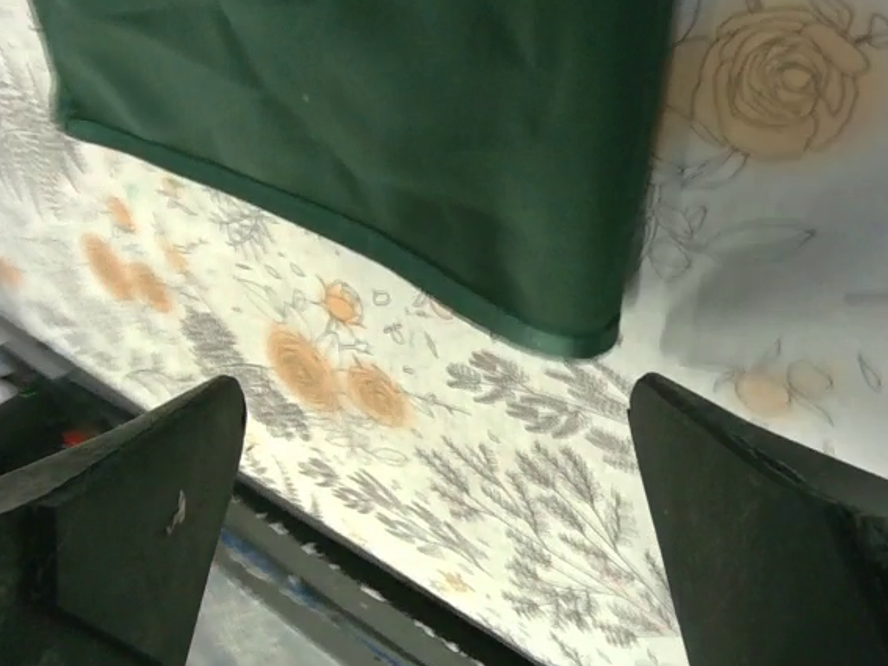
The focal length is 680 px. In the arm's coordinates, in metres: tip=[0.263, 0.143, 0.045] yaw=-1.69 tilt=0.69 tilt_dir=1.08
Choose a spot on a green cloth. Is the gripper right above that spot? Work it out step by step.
Green cloth: at (390, 74)
Going straight down, the gripper lands at: (506, 326)
Error right in the picture ~ -0.042 m
Error up in the picture ~ 0.051 m
Picture right, in the arm's axes = (cos(yaw), sin(yaw)) = (cos(-1.69), sin(-1.69)) = (-0.119, -0.993)
Picture up, in the arm's axes = (-sin(yaw), cos(yaw)) = (0.993, -0.119)
Move = error right * picture right + error up * picture up = -0.042 * (-0.119, -0.993) + 0.051 * (0.993, -0.119) = (0.056, 0.036) m
Goal = tip + move = (0.263, 0.143) + (0.056, 0.036) = (0.319, 0.179) m
Distance to move = sqrt(0.056**2 + 0.036**2) = 0.067 m
Lined up (within 0.02 m)? 0.067 >= 0.02, so no
